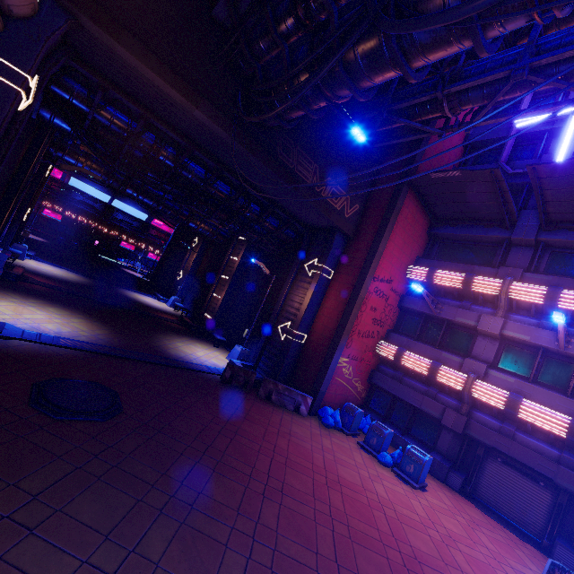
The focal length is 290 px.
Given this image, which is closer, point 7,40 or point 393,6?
point 393,6

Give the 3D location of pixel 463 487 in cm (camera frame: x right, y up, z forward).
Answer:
(751, -854, 1223)

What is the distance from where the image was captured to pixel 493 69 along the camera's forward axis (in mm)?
9852

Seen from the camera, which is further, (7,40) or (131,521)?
(7,40)

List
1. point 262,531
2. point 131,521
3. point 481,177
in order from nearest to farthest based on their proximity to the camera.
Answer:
point 131,521 < point 262,531 < point 481,177

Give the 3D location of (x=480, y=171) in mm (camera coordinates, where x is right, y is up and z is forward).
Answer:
(7981, 4759, 11852)

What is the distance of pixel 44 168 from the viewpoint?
20703 millimetres

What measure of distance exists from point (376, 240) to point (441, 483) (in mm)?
11214

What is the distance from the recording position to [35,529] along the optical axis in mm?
4082

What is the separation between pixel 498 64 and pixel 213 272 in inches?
887

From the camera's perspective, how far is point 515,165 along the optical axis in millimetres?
14977

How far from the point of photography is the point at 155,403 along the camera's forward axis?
8859 millimetres

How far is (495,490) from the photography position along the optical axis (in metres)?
11.7

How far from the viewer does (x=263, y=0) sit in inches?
301

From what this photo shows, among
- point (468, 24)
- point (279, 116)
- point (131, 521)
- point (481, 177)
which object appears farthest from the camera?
point (481, 177)

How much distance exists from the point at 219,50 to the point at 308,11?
13.4 ft

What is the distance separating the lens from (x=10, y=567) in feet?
11.7

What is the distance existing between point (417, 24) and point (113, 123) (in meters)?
11.7

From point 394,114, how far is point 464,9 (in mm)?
9697

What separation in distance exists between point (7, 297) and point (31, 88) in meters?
8.38

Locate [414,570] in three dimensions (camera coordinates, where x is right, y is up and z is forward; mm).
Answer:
(2888, -6413, 6484)

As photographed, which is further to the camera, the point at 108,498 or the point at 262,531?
the point at 262,531

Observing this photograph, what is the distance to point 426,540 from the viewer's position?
25.6ft
